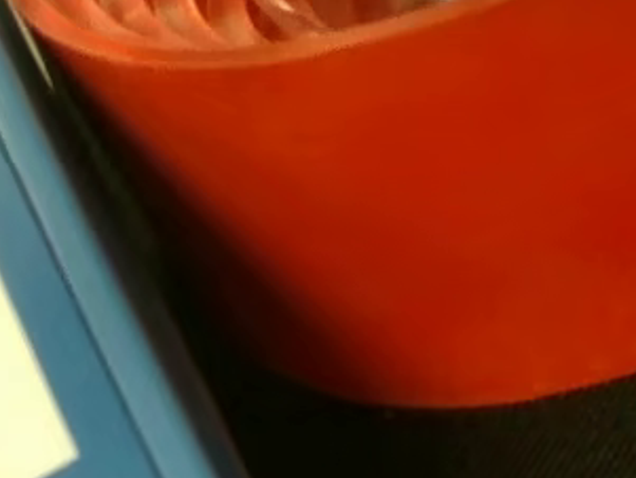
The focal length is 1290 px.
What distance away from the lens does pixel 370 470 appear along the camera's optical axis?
137mm

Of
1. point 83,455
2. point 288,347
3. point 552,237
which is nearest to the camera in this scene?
point 83,455

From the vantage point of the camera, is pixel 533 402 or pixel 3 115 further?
pixel 533 402

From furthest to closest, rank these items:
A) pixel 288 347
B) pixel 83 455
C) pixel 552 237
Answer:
pixel 288 347, pixel 552 237, pixel 83 455

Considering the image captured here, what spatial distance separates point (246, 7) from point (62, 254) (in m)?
0.06

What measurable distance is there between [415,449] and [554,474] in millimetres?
15

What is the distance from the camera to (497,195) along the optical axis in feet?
0.39

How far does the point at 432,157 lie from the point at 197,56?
0.074 feet

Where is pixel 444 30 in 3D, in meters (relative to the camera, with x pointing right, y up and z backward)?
(0.010, 0.017, -0.105)

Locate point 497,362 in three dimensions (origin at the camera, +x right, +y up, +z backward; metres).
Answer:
(0.018, -0.013, -0.133)

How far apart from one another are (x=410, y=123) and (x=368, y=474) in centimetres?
4.3

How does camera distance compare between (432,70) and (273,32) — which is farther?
(273,32)

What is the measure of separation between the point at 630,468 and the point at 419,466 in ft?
0.07

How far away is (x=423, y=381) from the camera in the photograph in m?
0.14

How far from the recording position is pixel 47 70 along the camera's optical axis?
13.3 cm

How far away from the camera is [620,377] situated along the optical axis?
0.14m

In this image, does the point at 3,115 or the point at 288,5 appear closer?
the point at 3,115

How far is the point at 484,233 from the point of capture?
0.12 m

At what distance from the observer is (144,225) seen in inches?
5.74

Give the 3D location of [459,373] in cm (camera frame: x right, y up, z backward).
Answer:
(1.4, -1.4, -13.5)

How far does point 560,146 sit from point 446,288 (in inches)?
0.76

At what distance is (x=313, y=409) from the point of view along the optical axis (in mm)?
145

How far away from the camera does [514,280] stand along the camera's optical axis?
4.92 inches
